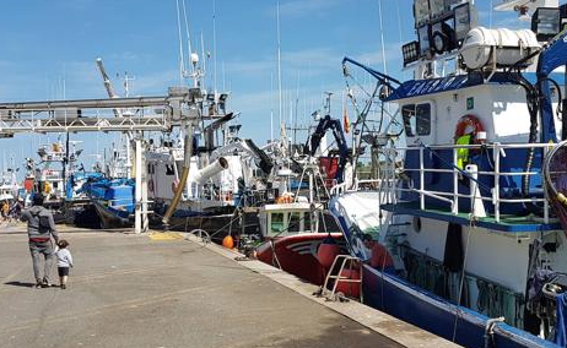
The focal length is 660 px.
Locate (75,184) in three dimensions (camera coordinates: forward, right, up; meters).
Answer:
(41.99, -13.20, -0.66)

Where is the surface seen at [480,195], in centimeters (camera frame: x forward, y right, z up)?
(941, 282, -31)

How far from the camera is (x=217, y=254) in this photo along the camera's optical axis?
53.5 ft

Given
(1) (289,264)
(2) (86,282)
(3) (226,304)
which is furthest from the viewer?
(1) (289,264)

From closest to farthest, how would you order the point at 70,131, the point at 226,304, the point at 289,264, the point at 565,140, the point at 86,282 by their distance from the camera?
the point at 565,140 → the point at 226,304 → the point at 86,282 → the point at 289,264 → the point at 70,131

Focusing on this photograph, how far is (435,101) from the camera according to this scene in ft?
38.2

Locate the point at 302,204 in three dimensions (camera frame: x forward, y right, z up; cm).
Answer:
(1933, 56, -88)

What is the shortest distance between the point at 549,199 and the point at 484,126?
2.57 meters

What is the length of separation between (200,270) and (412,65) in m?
5.89

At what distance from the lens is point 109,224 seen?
30360 mm

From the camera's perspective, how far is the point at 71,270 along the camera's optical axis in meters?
13.8

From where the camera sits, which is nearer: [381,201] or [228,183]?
[381,201]

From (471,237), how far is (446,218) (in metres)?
0.54

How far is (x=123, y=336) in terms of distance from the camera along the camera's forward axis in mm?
8089

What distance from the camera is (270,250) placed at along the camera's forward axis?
53.7 ft

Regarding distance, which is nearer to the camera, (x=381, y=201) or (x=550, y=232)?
(x=550, y=232)

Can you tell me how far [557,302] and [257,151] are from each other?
55.9 feet

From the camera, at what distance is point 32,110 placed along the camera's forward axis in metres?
24.9

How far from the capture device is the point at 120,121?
2519 centimetres

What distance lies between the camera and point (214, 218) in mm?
23333

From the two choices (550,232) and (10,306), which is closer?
(550,232)

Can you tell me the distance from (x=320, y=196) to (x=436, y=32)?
10601 mm

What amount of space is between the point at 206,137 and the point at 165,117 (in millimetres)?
3167
